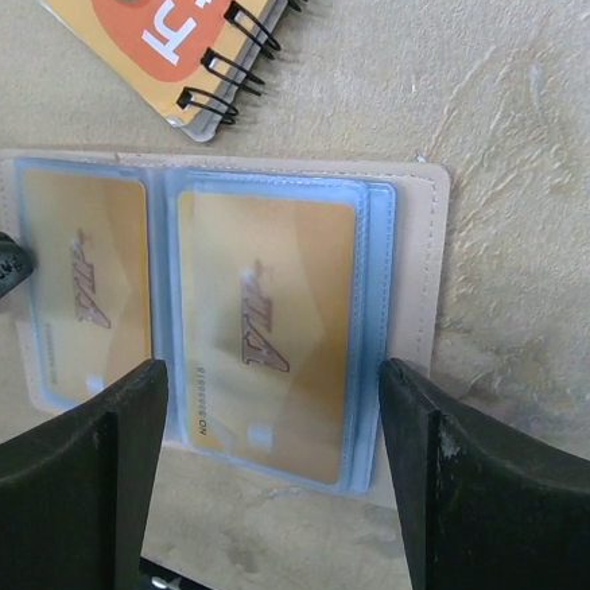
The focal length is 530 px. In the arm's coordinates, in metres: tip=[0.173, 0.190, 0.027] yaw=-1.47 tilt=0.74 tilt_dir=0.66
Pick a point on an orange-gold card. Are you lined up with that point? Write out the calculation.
Orange-gold card: pixel (266, 260)
Going straight down, the gripper lands at: (291, 356)
Offset right in the image ≈ -0.007 m
Offset up in the image ≈ 0.029 m
Image right, in the arm's axes = (cos(yaw), sin(yaw)) = (cos(-1.47), sin(-1.47)) = (0.101, -0.995)
Image up, in the arm's axes = (-sin(yaw), cos(yaw)) = (0.995, 0.101)
Move = offset right × image right + offset up × image up = -0.007 × (0.101, -0.995) + 0.029 × (0.995, 0.101) = (0.028, 0.010) m
Target = tip + move = (0.173, 0.190) + (0.028, 0.010) = (0.201, 0.200) m
Length of the move = √(0.028² + 0.010²) = 0.030 m
Lined up (within 0.02 m)? 0.030 ≥ 0.02, so no
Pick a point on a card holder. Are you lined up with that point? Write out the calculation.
Card holder: pixel (245, 279)
Going straight down, the gripper lands at: (291, 356)
Offset right in the image ≈ -0.014 m
Offset up in the image ≈ 0.023 m
Image right, in the arm's axes = (cos(yaw), sin(yaw)) = (cos(-1.47), sin(-1.47)) = (0.101, -0.995)
Image up, in the arm's axes = (-sin(yaw), cos(yaw)) = (0.995, 0.101)
Move = offset right × image right + offset up × image up = -0.014 × (0.101, -0.995) + 0.023 × (0.995, 0.101) = (0.021, 0.016) m
Target = tip + move = (0.173, 0.190) + (0.021, 0.016) = (0.194, 0.206) m
Length of the move = √(0.021² + 0.016²) = 0.026 m
Lined up (within 0.02 m)? 0.026 ≥ 0.02, so no
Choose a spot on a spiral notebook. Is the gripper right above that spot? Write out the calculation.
Spiral notebook: pixel (185, 43)
Going straight down, the gripper lands at: (291, 356)
Offset right in the image ≈ -0.026 m
Offset up in the image ≈ 0.087 m
Image right, in the arm's axes = (cos(yaw), sin(yaw)) = (cos(-1.47), sin(-1.47)) = (0.101, -0.995)
Image up, in the arm's axes = (-sin(yaw), cos(yaw)) = (0.995, 0.101)
Move = offset right × image right + offset up × image up = -0.026 × (0.101, -0.995) + 0.087 × (0.995, 0.101) = (0.084, 0.035) m
Target = tip + move = (0.173, 0.190) + (0.084, 0.035) = (0.257, 0.225) m
Length of the move = √(0.084² + 0.035²) = 0.091 m
Lined up (within 0.02 m)? 0.091 ≥ 0.02, so no
